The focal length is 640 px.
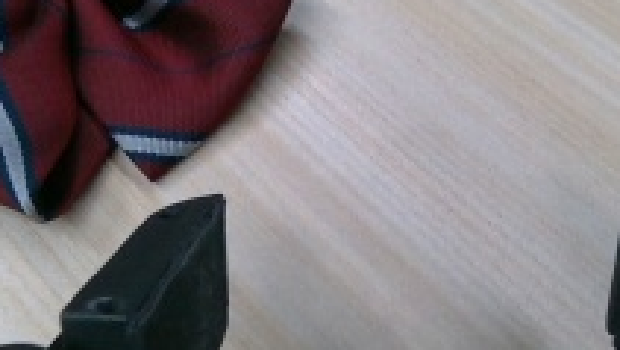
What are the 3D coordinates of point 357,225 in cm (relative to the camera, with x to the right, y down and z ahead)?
(1.0, 1.0, 13.2)

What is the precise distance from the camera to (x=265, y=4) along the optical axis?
140 millimetres

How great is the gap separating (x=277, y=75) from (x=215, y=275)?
6.9 centimetres

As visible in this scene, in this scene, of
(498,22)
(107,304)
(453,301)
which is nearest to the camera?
(107,304)

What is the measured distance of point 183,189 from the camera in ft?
0.453

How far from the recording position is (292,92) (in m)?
0.147

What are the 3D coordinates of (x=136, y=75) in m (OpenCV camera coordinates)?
(-0.036, -0.021, 0.139)

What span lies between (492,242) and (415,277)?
18mm

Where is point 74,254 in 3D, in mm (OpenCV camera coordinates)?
(-48, 16, 133)

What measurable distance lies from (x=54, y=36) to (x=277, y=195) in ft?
0.189

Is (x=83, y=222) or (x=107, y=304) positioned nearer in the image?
(x=107, y=304)

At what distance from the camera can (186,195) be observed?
0.137 m

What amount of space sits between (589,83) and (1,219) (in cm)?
13.2

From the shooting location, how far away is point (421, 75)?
5.78 inches

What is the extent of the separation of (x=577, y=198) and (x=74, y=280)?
0.105m

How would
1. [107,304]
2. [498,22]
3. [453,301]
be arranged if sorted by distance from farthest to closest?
[498,22]
[453,301]
[107,304]

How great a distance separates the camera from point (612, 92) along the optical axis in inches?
5.59

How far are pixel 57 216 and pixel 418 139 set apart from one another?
0.256 feet

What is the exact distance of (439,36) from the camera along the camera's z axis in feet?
0.496

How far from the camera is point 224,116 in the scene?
0.459 ft

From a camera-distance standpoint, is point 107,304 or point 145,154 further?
point 145,154

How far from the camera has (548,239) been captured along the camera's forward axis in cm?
12.8
